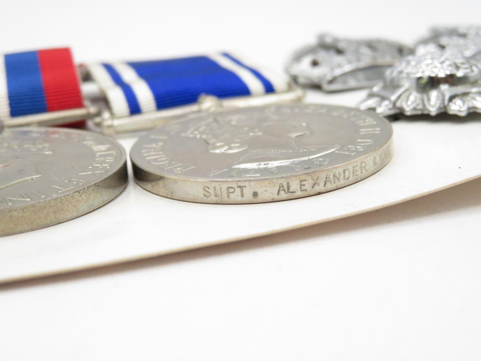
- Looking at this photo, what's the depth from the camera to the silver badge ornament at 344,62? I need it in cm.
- 16.2 cm.
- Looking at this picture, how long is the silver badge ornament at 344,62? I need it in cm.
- 2.4 cm.
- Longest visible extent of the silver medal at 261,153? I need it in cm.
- 3.5 cm.
